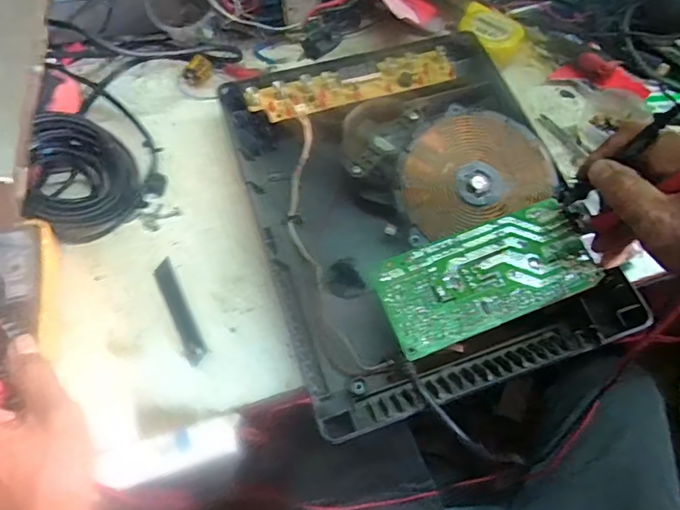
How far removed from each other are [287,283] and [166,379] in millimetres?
120

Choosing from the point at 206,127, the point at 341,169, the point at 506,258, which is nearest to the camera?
the point at 506,258

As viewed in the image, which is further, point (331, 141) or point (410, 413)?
point (331, 141)

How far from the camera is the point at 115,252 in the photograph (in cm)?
46.7

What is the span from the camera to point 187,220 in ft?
1.576

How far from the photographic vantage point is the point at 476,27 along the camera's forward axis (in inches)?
21.16

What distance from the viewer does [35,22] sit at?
0.390 m

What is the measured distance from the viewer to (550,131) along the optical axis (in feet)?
1.702

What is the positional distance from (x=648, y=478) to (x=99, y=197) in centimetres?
60.8

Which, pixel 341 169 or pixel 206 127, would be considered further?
pixel 206 127

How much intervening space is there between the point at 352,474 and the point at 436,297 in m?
0.256

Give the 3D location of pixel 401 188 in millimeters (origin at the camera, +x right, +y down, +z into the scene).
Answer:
(54, -57, 443)

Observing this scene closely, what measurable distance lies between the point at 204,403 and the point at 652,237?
1.105ft

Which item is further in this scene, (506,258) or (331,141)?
(331,141)

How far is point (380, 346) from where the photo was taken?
0.415 metres

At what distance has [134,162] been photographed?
507 millimetres

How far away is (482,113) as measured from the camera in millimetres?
453

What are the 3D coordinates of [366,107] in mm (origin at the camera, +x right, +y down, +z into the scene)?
(26, -139, 485)

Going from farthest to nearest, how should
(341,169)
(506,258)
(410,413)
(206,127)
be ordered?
(206,127), (341,169), (506,258), (410,413)

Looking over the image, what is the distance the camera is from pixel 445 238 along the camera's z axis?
1.365 feet

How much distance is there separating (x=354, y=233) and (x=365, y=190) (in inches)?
1.56

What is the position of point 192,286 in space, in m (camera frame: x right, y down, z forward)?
(-0.125, 0.027, 0.451)

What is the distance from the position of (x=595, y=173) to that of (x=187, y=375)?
342mm
